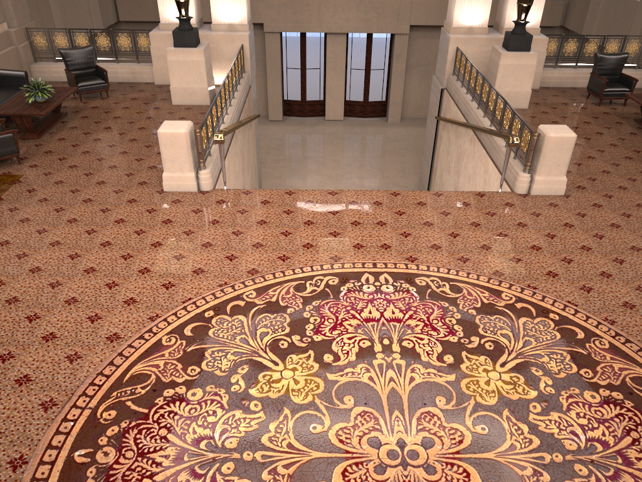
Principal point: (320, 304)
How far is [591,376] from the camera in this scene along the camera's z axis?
4.60 m

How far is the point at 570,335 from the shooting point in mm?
5023

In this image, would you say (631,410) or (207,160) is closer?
(631,410)

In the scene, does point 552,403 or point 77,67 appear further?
point 77,67

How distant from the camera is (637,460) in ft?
12.8

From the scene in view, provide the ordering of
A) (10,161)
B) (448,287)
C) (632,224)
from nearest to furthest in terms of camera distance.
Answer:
(448,287), (632,224), (10,161)

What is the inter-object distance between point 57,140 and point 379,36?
1202cm

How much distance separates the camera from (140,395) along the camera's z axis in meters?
4.36

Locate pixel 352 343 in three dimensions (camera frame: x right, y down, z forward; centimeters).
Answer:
(27, 35, 489)

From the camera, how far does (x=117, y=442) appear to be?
399 centimetres

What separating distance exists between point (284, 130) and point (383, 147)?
3.35m

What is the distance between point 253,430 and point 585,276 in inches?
153

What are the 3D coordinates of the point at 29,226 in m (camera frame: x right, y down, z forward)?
(-3.43, -0.92, 6.51)

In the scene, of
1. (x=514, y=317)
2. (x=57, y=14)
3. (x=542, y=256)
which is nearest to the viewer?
(x=514, y=317)

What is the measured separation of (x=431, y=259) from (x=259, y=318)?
6.79 feet

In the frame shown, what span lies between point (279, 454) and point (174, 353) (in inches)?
56.5

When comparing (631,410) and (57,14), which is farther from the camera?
(57,14)

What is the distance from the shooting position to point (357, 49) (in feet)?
57.8

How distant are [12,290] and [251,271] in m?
2.35

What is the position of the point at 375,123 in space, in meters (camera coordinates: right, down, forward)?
(1.84, -6.07, 18.52)

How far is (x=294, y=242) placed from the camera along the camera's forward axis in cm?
628

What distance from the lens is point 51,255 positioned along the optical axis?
236 inches

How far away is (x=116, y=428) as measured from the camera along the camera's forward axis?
4094 millimetres
